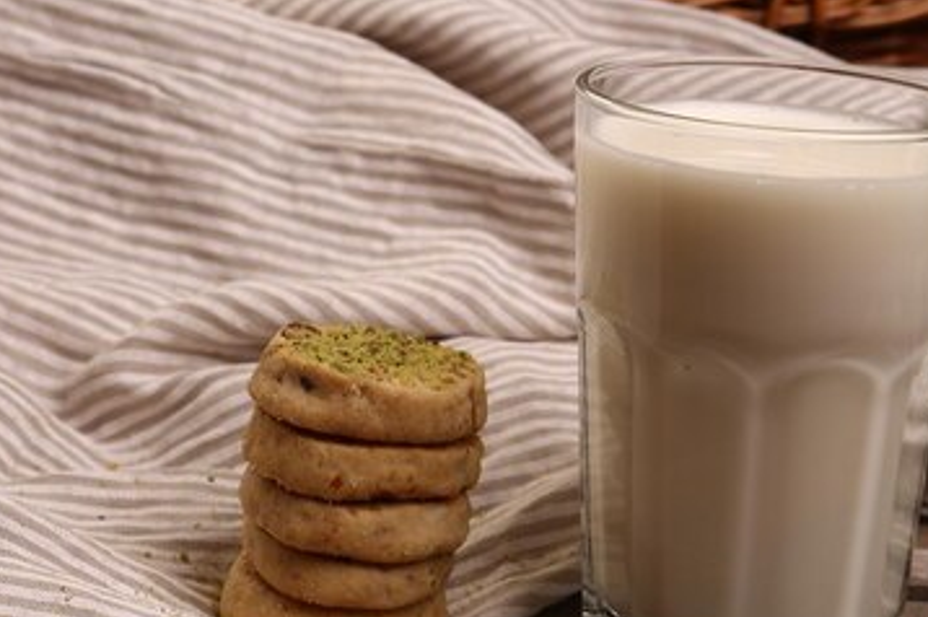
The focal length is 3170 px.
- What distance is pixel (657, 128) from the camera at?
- about 654 mm
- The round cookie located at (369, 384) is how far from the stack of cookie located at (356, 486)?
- about 21 mm
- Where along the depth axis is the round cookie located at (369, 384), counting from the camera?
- about 652 mm
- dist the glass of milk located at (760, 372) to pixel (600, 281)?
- about 43 mm
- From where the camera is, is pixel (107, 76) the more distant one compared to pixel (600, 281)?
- yes
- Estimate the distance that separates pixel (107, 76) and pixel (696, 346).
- about 252 mm
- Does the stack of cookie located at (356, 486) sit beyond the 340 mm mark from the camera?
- yes
